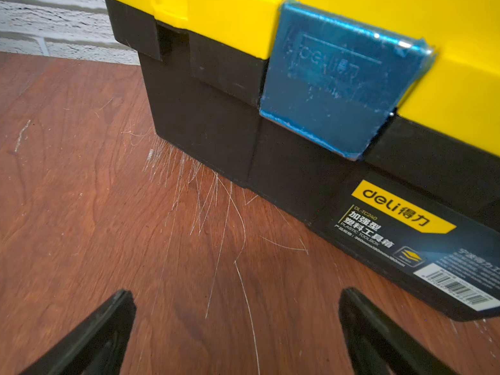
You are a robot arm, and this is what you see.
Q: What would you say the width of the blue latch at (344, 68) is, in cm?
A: 6.4 centimeters
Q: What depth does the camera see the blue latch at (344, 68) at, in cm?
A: 10.1 centimeters
